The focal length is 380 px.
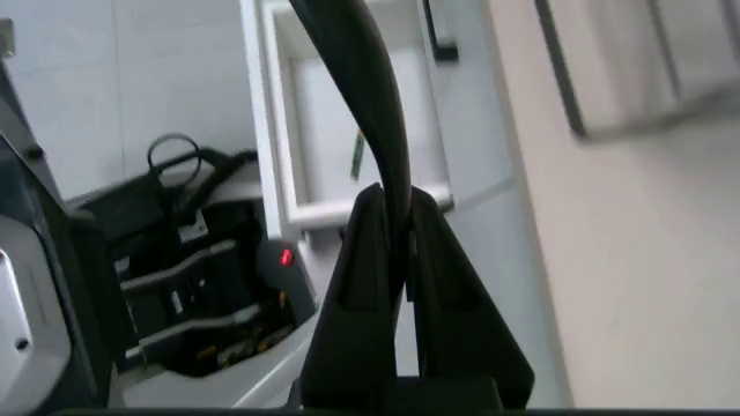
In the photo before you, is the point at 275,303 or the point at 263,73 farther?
the point at 275,303

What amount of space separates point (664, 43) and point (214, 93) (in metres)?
1.041

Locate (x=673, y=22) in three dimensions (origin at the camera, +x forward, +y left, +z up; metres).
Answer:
(0.229, -0.189, 0.115)

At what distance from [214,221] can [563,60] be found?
0.745m

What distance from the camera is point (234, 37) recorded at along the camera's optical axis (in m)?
1.058

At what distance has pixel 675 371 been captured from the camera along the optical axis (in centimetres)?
20.8

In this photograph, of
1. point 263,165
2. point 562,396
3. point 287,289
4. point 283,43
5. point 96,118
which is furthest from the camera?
point 96,118

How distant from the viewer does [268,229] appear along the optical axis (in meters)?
0.470

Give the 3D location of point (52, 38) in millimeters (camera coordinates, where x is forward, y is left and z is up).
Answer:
(1099, 924, 503)

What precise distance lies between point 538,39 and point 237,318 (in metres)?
0.756

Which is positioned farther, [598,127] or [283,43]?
[283,43]

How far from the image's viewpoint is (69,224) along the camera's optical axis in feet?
0.990

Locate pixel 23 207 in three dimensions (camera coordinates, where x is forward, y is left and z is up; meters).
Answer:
(0.268, 0.246, 0.001)

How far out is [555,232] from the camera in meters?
0.215

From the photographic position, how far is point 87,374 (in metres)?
0.257

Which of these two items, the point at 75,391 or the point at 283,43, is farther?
the point at 283,43

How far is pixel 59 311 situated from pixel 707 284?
41.1cm

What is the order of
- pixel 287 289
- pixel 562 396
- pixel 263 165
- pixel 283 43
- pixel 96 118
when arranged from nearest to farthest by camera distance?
pixel 562 396
pixel 263 165
pixel 283 43
pixel 287 289
pixel 96 118

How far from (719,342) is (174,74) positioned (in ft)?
3.994

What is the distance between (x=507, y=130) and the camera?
0.232 m

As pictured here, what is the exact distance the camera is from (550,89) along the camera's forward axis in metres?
0.226

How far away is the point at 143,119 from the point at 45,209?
903mm

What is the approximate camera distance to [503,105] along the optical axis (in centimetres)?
23.2
